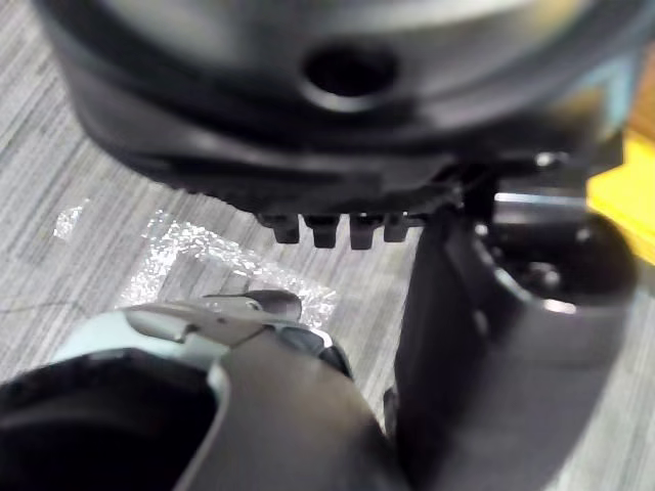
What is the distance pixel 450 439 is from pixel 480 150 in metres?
0.049

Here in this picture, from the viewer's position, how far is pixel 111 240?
1.870 feet

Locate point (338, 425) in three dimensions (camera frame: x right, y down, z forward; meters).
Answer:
(-0.001, 0.035, 0.065)

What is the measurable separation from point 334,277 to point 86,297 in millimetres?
464

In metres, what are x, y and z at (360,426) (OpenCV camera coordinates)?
(0.005, 0.040, 0.074)

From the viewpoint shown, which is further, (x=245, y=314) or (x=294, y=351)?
(x=245, y=314)

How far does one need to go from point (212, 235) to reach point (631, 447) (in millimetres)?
1136

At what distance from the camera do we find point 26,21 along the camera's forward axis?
1.802 ft

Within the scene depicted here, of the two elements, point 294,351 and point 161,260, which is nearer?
point 294,351

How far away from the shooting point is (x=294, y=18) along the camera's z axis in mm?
36

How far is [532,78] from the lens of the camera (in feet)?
0.131

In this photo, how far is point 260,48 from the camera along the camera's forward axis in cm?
3.9

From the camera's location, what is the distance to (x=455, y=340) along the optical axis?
0.163 ft

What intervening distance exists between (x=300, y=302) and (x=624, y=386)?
0.831 m

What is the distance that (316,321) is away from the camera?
2.039 ft

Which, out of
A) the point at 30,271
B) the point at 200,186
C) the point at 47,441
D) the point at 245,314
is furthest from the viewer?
the point at 30,271

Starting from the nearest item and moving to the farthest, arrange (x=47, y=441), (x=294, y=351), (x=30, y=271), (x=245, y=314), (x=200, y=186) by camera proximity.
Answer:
1. (x=47, y=441)
2. (x=200, y=186)
3. (x=294, y=351)
4. (x=245, y=314)
5. (x=30, y=271)

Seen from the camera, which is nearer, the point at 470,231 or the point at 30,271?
the point at 470,231

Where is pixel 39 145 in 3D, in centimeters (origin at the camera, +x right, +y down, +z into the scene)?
(-55.5, -21.4, 55.3)

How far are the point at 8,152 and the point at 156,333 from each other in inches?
30.74

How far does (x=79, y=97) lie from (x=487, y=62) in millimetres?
59

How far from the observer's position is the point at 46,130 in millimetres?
555

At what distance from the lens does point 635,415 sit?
2.485 ft
